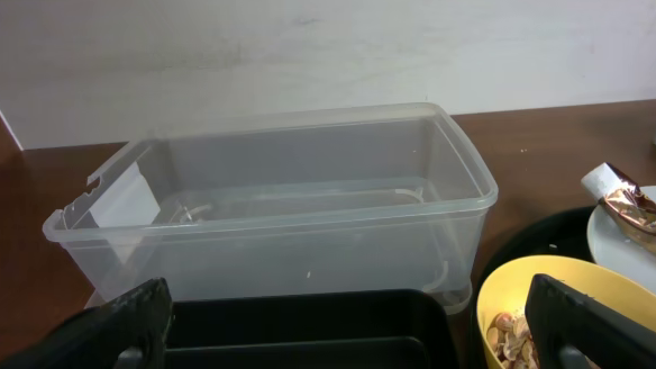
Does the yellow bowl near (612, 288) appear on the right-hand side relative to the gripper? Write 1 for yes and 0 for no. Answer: 1
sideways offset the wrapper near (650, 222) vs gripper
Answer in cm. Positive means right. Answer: +23.9
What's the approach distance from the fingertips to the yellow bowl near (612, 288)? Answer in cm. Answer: 11.0
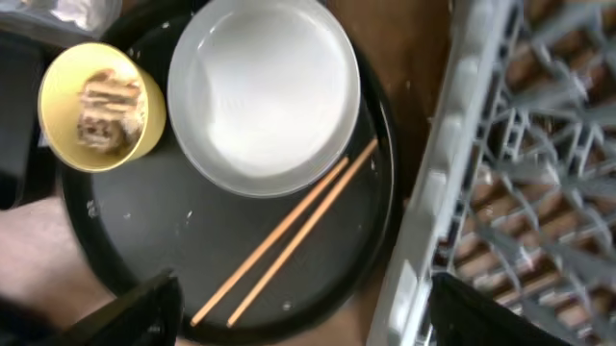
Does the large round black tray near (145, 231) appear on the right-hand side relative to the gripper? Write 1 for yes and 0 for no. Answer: 0
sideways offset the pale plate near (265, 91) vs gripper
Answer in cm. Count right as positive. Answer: -4.0
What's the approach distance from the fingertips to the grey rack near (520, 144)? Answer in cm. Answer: 17.4
